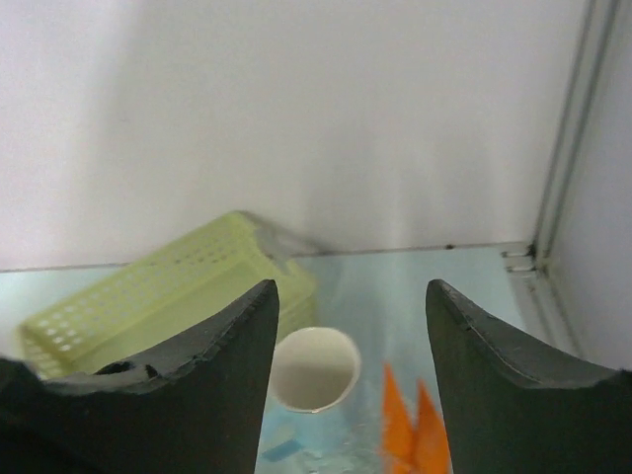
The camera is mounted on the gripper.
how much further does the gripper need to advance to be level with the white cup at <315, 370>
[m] 0.077 m
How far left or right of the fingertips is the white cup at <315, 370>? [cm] Left: 3.4 cm
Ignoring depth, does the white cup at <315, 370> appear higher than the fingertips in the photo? No
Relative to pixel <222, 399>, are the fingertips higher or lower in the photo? Higher
